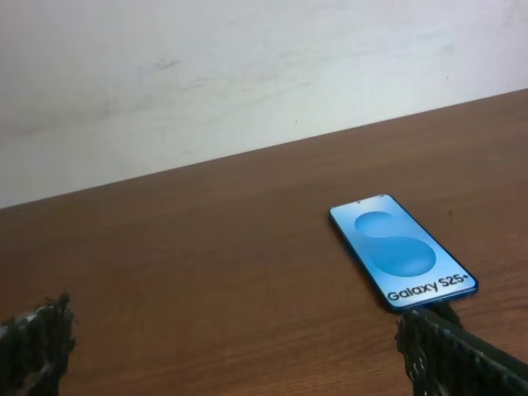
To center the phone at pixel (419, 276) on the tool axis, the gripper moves 152 mm to the right and 122 mm down.
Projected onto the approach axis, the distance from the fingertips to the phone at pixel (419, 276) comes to 174 mm.
